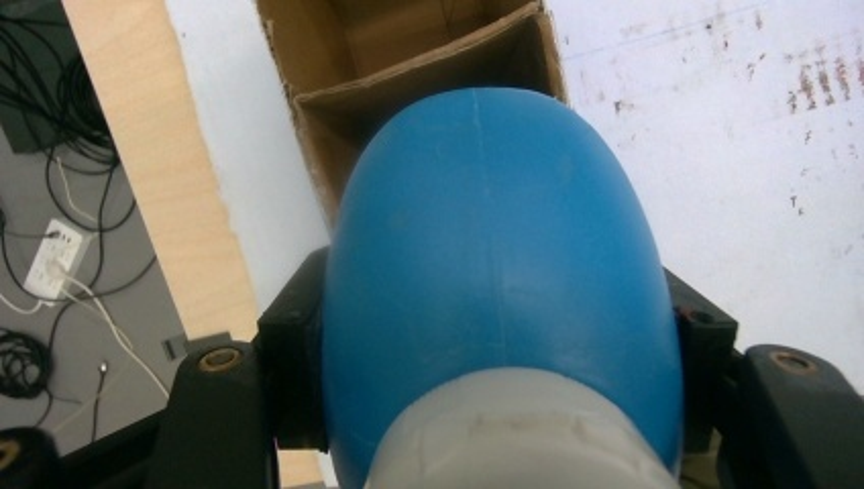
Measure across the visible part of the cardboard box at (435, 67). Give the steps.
True size ≈ 9.8 cm
Endpoints: (294, 111), (552, 32)
Size in pixels = sqrt((552 - 294)^2 + (111 - 32)^2) = 270 px
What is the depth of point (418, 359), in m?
0.066
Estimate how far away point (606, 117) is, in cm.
31.7
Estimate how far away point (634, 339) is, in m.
0.070
